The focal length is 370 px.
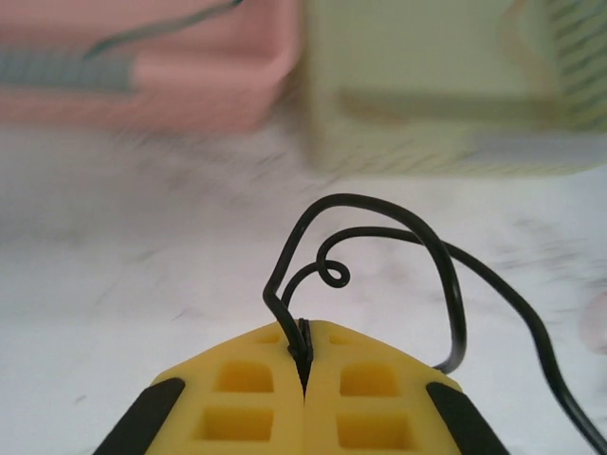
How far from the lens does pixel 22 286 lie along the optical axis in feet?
0.643

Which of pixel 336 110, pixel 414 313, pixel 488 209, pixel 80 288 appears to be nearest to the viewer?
pixel 336 110

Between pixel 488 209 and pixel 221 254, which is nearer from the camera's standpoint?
pixel 221 254

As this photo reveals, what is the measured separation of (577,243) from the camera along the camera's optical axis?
0.259 m

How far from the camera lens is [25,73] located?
0.449ft

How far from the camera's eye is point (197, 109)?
0.190 m

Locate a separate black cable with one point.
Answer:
(379,201)

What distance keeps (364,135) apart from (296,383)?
114 mm

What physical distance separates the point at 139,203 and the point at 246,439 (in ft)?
0.598

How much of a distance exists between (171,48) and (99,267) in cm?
14.0

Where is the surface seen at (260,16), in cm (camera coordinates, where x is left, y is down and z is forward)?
(2.7, -13.8, 24.1)

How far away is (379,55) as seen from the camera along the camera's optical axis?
0.256 meters

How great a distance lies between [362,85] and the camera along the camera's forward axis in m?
0.249

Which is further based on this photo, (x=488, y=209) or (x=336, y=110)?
(x=488, y=209)

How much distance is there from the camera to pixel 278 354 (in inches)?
2.87

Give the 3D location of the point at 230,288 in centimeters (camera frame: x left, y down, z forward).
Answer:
(4.1, 3.6, 21.4)

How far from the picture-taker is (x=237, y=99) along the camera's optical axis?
18.0 centimetres

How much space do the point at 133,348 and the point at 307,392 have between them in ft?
0.559
